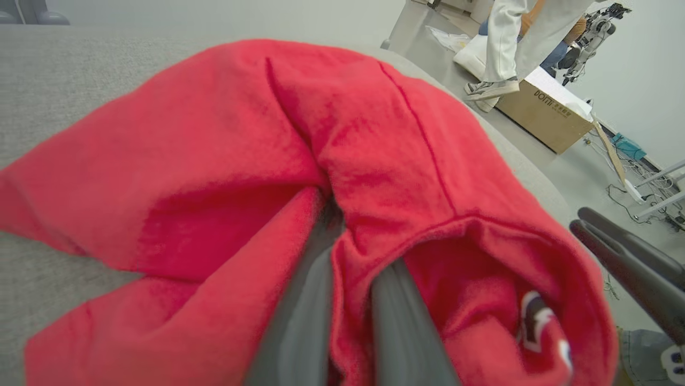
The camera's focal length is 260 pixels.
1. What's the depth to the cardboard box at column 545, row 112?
5.2 feet.
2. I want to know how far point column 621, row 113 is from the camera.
It's 8.7 feet away.
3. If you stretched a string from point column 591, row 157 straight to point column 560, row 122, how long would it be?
It comes to 2.2 feet.
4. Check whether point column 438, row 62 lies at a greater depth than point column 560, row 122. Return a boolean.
true
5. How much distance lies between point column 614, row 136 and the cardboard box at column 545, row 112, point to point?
6.5 feet
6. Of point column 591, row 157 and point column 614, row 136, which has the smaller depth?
Closer: point column 591, row 157
